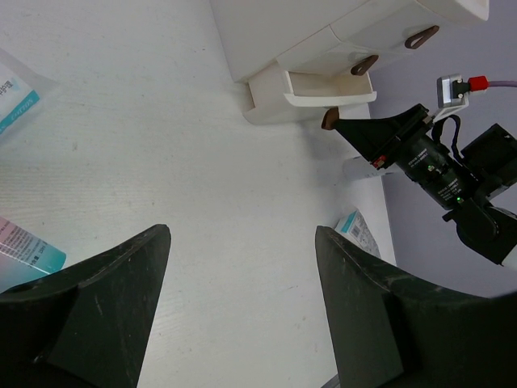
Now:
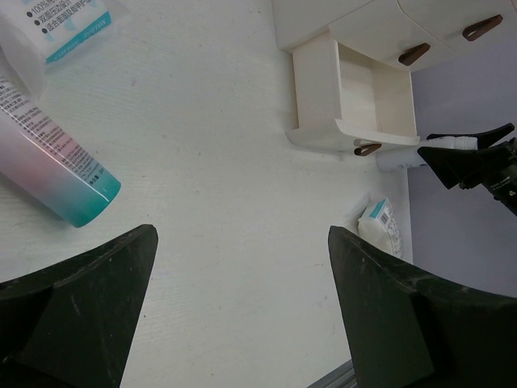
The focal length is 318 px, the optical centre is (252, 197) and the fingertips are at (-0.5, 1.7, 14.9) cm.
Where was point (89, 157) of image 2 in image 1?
[28, 237]
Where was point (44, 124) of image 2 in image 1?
out of view
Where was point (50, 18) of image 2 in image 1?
out of view
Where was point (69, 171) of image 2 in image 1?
[9, 256]
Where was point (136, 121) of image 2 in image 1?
[83, 184]
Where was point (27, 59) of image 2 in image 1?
out of view
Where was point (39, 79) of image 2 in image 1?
out of view
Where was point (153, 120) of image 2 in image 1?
[100, 180]
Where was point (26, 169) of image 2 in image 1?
out of view
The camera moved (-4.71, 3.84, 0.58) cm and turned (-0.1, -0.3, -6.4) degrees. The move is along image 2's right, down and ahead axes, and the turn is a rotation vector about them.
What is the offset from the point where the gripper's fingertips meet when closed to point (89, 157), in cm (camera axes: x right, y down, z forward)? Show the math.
Match in image 1: (28, 237)
Lens distortion: small
Corrected for the turn = (28, 237) rotated by (0.1, 0.3, 6.4) degrees = (27, 211)
Disparity in x = 27 - 89 = -62 px
Pixels from centre = 27 - 252 = -225 px
Depth = (focal length × move right - pixels from centre × move ahead) / disparity = (318 × (-4.71) - (-225) × 0.58) / (-62) = (-1497.78 - (-130.5)) / (-62) = -1367.28 / (-62) = 22.1 cm
Right of the camera = (x - centre x) × depth / focal length = (89 - 252) × 22.1 / 318 = -11.3 cm
Down from the camera = (y - centre y) × depth / focal length = (157 - 197) × 22.1 / 318 = -2.8 cm
From the fingertips = (right, down, depth) - fingertips = (-11.3, -2.8, 22.1) - (-0.5, 1.7, 14.9) = (-10.8, -4.5, 7.2) cm
Is that point where the fingertips would close? no
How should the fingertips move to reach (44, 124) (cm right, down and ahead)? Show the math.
Match in image 1: out of view, so can't triangulate
Depth ≈ 19.6 cm
Right of the camera ≈ -13.0 cm
Down from the camera ≈ -4.6 cm
From the fingertips = (right, down, depth) - fingertips = (-13.0, -4.6, 19.6) - (-0.5, 1.7, 14.9) = (-12.5, -6.3, 4.7) cm
Is that point where the fingertips would close? no
